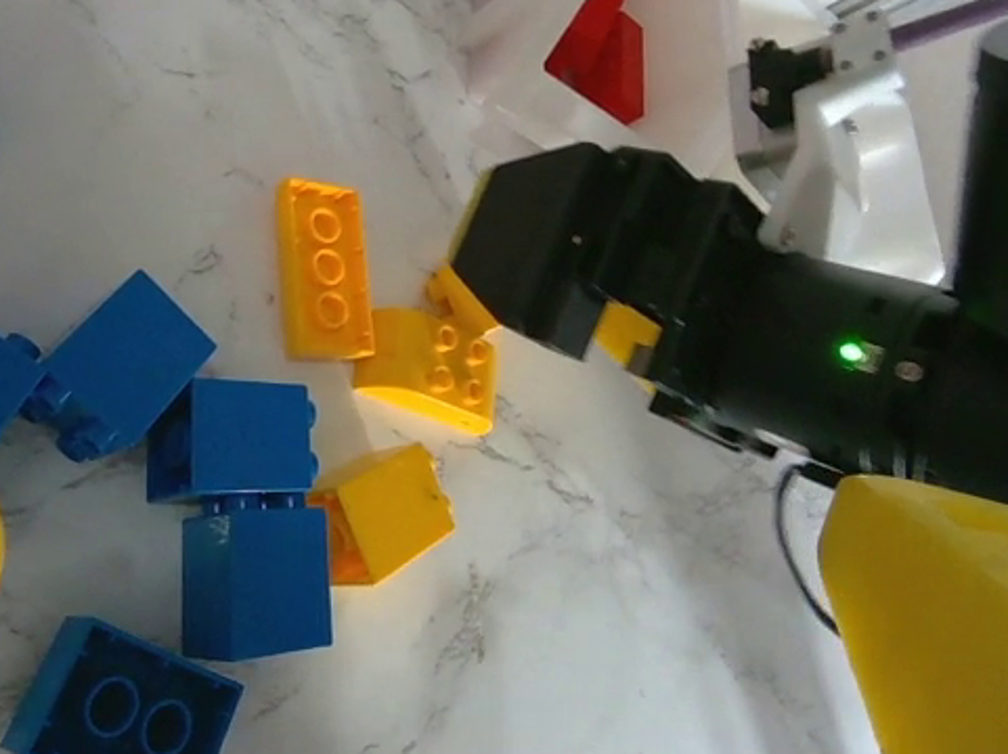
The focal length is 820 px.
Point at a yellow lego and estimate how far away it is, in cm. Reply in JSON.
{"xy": [323, 252], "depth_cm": 29.6}
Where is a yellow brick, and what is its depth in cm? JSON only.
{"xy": [430, 367], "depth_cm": 30.1}
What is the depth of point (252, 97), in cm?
31.2
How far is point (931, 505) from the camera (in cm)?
8.4
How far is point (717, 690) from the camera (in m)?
0.379
